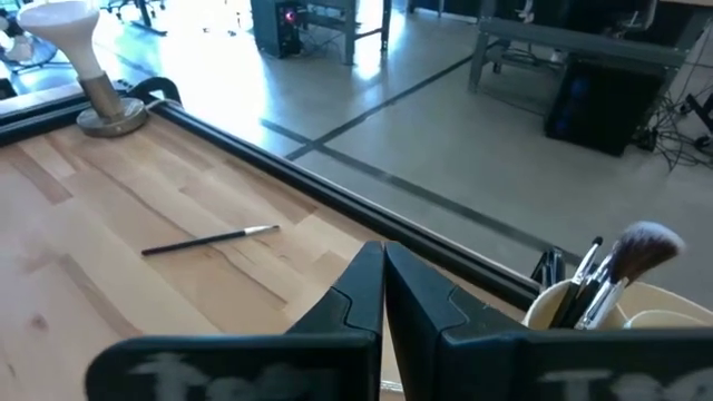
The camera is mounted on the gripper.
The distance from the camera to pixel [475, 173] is 1976 mm.
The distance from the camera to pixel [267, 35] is 3299 mm.
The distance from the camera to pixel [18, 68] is 2812 mm.
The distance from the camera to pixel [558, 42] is 2237 mm.
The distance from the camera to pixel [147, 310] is 318 mm.
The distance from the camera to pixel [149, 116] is 604 mm.
